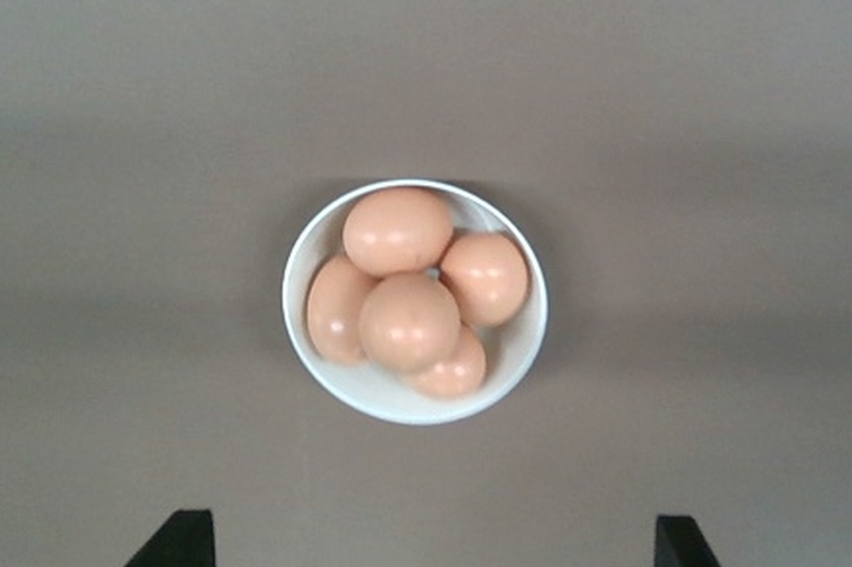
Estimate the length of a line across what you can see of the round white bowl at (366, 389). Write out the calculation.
Real span ≈ 12.1 cm
Opposite edges: (283, 302), (547, 302)
Span in the image = 547 − 283 = 264 px
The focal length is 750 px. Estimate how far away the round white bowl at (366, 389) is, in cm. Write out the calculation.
Depth = focal length × real span / span in the image = 750 × 12.1 / 264 = 34.4 cm
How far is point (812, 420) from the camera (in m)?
0.410
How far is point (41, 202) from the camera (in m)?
0.372
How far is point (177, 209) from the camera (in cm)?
37.3
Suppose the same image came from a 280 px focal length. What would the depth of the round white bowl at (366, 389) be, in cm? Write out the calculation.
Depth = focal length × real span / span in the image = 280 × 12.1 / 264 = 12.8 cm
